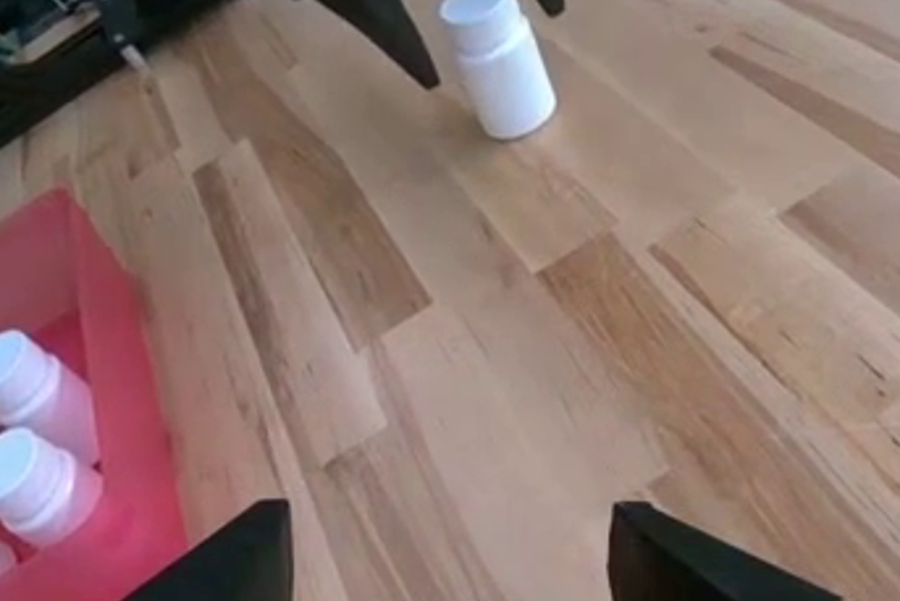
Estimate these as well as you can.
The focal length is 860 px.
Prompt: How far from the tips of my gripper is the single pill bottle? Reply in plain English.
Response: The distance from the fingertips to the single pill bottle is 0.346 m.

